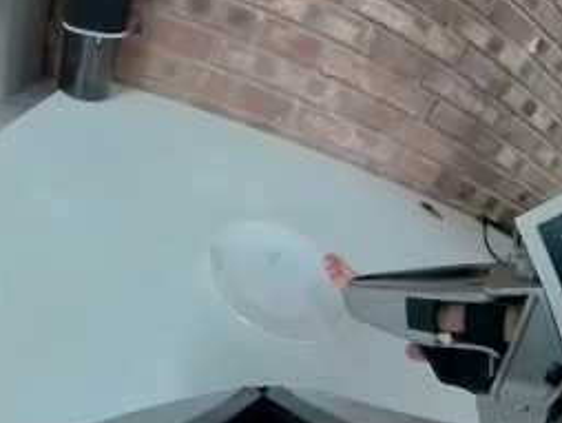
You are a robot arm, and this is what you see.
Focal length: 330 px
Q: Let's figure out how wide the plate is.
A: 0.147 metres
Q: I'd like the distance from the camera to the black bottle.
A: 0.364 metres
